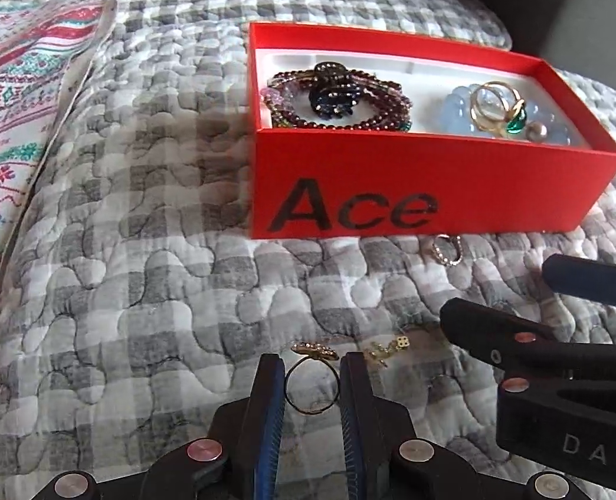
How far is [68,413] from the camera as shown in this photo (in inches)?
5.08

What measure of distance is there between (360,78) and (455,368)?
13.5cm

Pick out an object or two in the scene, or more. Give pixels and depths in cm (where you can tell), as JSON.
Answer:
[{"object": "green stone", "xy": [516, 125], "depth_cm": 18.9}, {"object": "silver beaded ring", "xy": [448, 250]}, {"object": "small gold charm", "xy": [385, 349], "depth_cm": 15.9}, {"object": "gold flower ring", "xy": [312, 382]}]

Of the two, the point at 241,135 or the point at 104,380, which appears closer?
the point at 104,380

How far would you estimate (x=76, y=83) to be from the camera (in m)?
0.276

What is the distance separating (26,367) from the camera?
0.457 ft

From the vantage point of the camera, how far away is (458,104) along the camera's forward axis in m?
0.195

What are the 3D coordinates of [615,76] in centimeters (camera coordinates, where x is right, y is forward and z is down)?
(37.6, 40.6, -21.3)

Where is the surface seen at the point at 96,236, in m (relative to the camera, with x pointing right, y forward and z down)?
(-0.093, 0.176, -0.006)

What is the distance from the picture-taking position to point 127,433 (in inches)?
4.99

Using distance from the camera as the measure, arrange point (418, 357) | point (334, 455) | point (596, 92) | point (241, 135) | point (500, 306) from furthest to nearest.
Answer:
1. point (596, 92)
2. point (241, 135)
3. point (500, 306)
4. point (418, 357)
5. point (334, 455)

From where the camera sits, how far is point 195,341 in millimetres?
152

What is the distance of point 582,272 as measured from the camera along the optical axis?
0.172 m

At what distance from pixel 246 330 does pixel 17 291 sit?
0.110m

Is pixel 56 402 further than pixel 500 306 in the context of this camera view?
No

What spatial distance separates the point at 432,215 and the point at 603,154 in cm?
9.0

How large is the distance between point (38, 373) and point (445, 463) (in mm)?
144

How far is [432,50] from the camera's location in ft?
0.705
